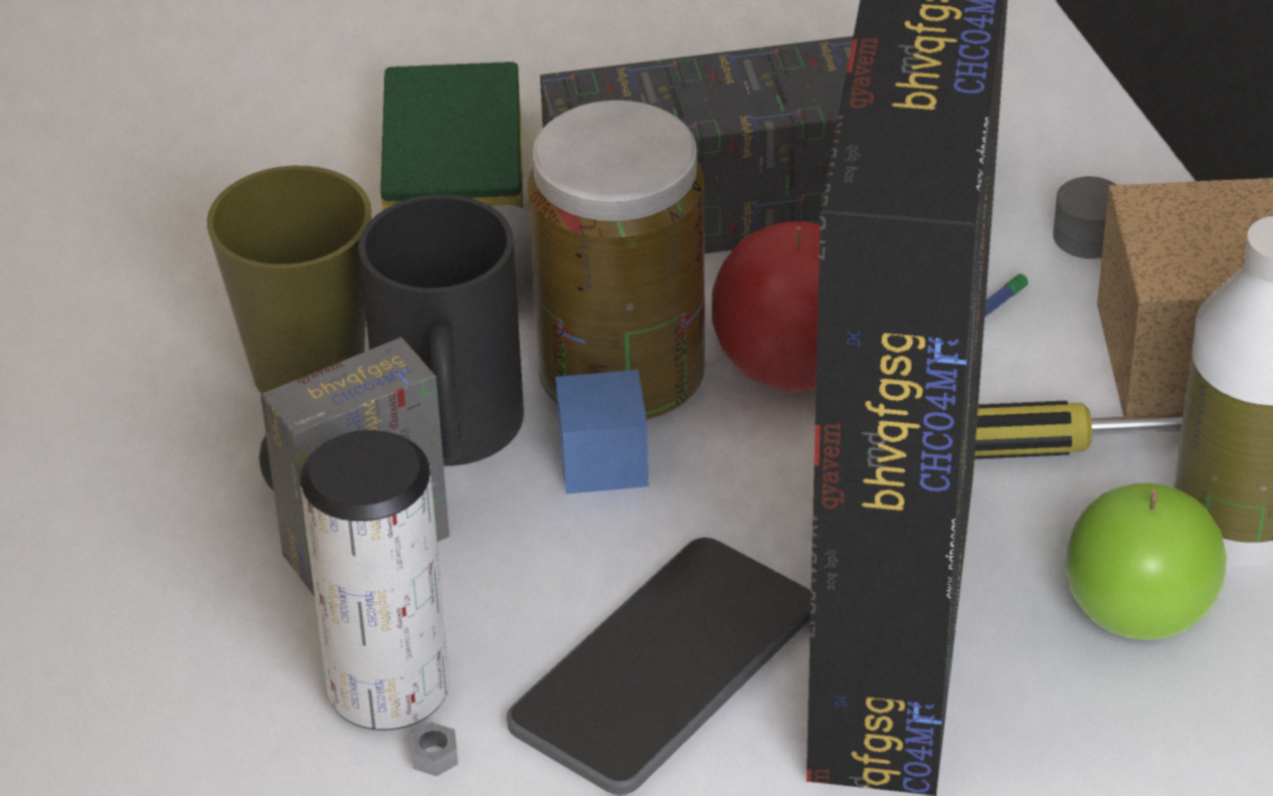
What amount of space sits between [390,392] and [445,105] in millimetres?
301

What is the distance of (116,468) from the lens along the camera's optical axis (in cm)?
144.8

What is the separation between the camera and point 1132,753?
1.304 meters

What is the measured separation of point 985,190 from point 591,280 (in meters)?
0.278

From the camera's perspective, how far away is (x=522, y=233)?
1503 millimetres

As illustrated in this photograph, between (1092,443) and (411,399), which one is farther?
(1092,443)

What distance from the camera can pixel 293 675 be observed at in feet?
4.421

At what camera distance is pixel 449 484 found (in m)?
1.435

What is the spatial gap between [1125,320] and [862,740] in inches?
11.09

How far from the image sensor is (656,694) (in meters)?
1.324

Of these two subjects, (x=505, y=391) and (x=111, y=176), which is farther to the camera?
(x=111, y=176)

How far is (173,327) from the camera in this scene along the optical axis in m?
1.523

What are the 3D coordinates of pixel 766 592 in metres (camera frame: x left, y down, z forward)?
(-0.058, 0.086, 1.367)

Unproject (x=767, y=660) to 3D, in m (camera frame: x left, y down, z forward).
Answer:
(-0.057, 0.115, 1.345)

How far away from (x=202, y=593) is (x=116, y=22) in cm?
45.7

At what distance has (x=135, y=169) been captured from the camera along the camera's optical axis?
161.8 centimetres

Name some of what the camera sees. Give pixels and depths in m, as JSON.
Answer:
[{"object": "screwdriver", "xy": [1053, 428], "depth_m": 1.425}, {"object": "mug", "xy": [454, 317], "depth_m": 1.384}]
